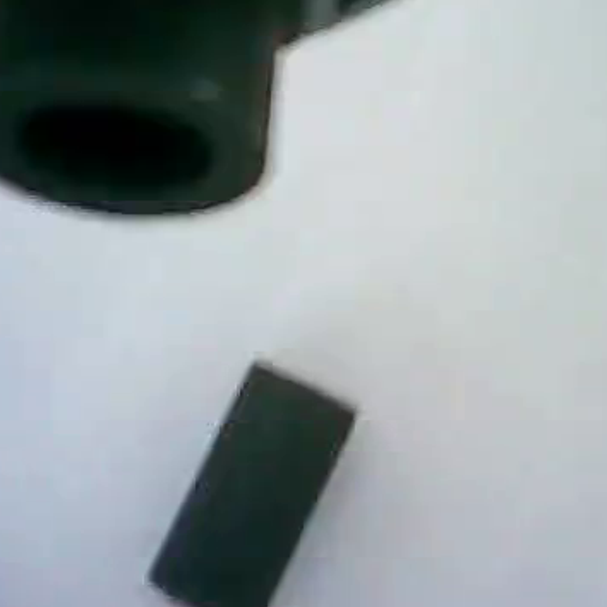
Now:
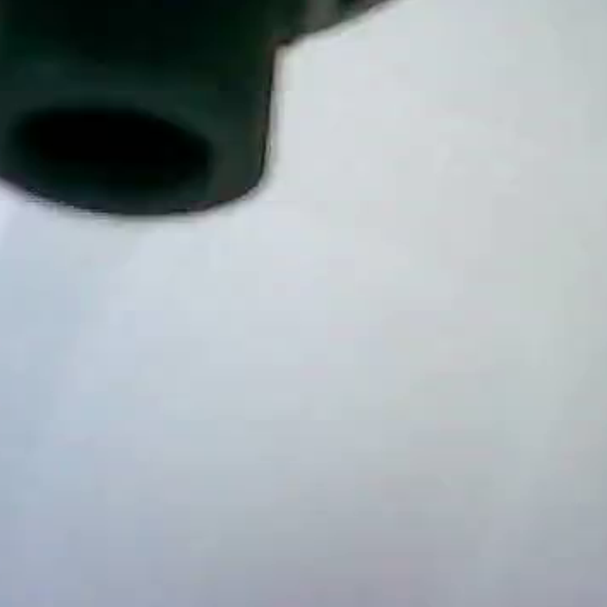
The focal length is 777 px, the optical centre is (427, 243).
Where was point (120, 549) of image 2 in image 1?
out of view
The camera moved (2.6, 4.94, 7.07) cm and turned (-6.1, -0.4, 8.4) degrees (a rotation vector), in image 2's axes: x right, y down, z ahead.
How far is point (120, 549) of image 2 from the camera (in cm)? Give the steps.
In image 1: out of view, so can't triangulate
Depth by eye: about 23.3 cm
